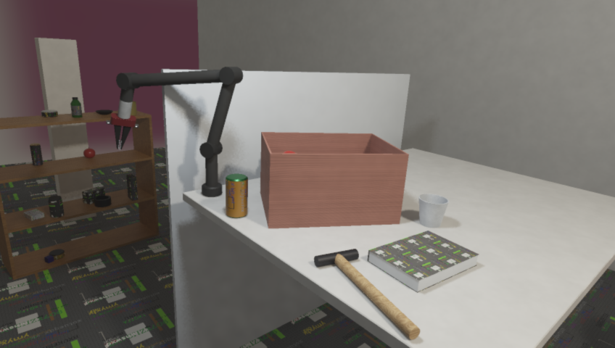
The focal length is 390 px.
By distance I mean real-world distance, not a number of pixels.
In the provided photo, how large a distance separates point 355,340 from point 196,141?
4.103 feet

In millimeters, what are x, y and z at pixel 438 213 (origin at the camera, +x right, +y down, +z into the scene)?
(387, 117, 1141)

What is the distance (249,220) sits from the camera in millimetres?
1149

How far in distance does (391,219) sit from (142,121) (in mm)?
2137

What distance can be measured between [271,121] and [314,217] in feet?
2.090

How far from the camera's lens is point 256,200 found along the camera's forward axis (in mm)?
1304

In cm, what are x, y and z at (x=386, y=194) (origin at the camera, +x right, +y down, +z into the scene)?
(23.4, 6.1, 113.8)

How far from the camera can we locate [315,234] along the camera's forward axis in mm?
1079

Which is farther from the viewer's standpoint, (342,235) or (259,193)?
(259,193)

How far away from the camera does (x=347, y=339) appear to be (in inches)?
75.70

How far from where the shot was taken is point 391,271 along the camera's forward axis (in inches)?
35.03

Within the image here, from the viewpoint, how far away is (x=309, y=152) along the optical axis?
4.476 ft

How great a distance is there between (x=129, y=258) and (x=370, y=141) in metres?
1.936

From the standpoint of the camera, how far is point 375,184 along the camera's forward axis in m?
1.121

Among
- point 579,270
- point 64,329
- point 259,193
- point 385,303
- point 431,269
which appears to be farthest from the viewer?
point 64,329

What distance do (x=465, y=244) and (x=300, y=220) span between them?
464 millimetres

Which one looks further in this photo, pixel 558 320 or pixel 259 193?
pixel 259 193

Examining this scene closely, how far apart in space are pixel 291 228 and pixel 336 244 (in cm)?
15.2

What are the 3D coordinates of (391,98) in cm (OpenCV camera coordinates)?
(46.3, -41.5, 211.8)

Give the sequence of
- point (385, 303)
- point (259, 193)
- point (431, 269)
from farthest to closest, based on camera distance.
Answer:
1. point (259, 193)
2. point (431, 269)
3. point (385, 303)

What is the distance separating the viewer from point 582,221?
1278 mm

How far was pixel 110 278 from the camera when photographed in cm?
232.3

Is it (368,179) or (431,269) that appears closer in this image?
(431,269)
